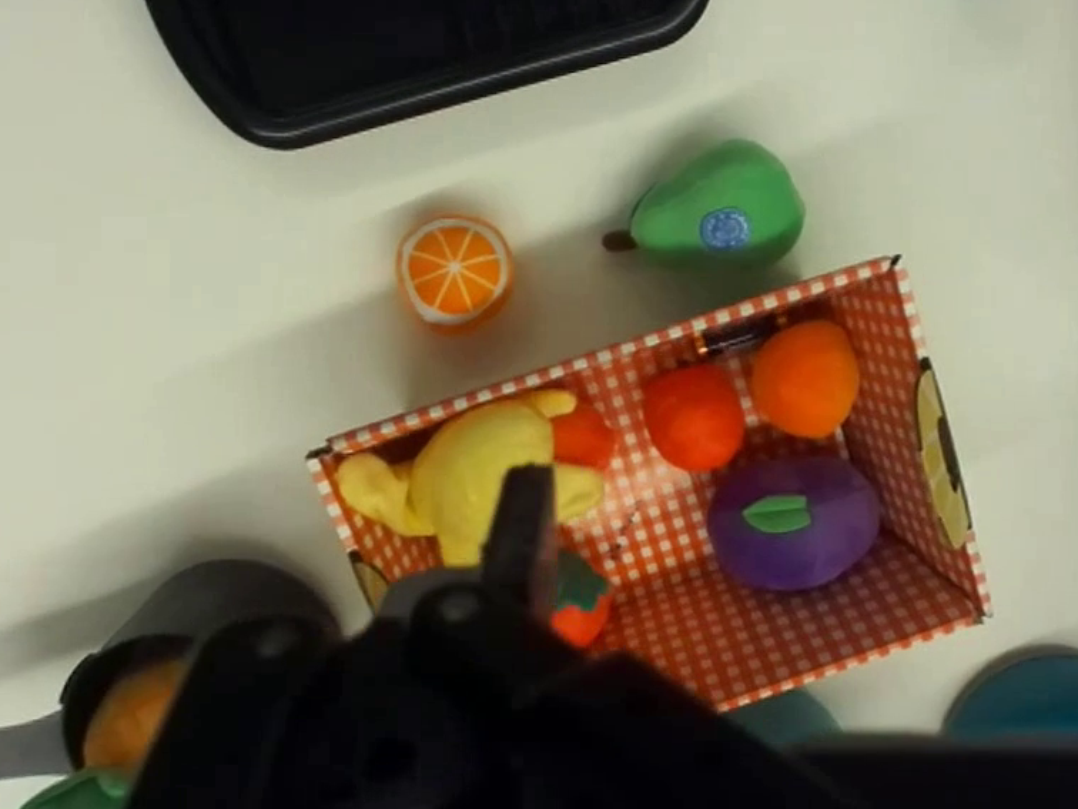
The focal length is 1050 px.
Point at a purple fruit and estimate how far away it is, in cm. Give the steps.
Pixel: (794, 522)
Opposite edges: (709, 529), (878, 519)
Size in the image = sqrt((878 - 709)^2 + (529 - 519)^2) = 169 px
Actual size ≈ 8.3 cm
Distance from the camera = focal length * actual size / size in the image = 1050 * 8.3 / 169 = 51.6 cm
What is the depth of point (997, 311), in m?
0.562
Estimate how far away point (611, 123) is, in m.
0.518
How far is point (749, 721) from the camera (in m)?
0.567
